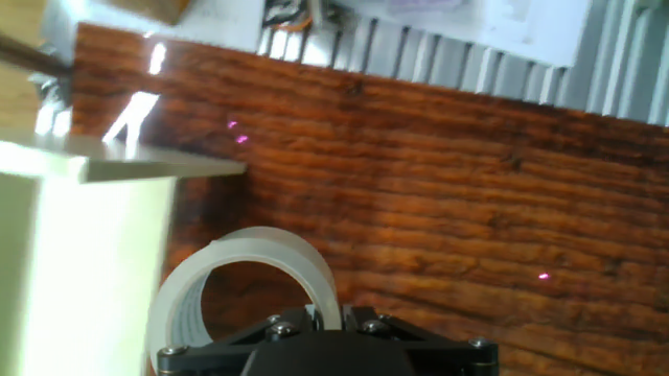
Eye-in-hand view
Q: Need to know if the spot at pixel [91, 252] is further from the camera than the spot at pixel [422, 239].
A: no
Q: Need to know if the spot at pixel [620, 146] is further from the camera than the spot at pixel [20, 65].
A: yes
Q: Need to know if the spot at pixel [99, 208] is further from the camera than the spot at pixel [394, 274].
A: no
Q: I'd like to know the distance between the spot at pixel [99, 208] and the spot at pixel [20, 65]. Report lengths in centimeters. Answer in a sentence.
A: The actual distance between the spot at pixel [99, 208] and the spot at pixel [20, 65] is close to 27.1 cm.
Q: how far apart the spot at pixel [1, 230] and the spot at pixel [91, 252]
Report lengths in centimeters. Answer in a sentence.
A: The straight-line distance between the spot at pixel [1, 230] and the spot at pixel [91, 252] is 6.4 cm.
